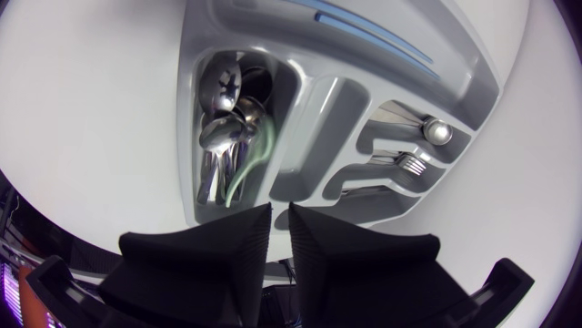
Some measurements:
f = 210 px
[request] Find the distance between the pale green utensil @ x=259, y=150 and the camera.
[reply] 156 mm
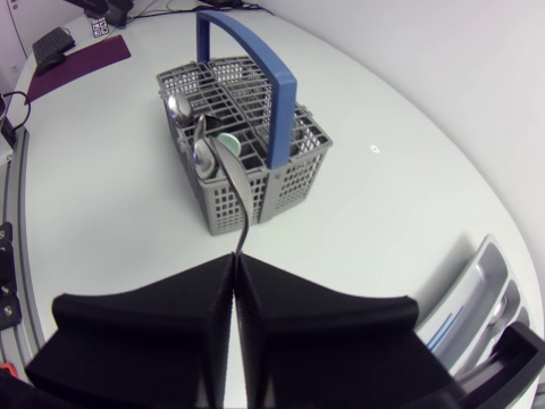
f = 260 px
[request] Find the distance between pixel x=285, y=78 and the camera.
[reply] 173 mm
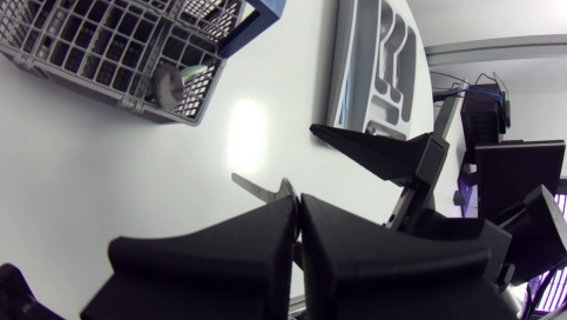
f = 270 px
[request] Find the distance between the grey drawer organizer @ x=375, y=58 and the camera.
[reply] 476 mm
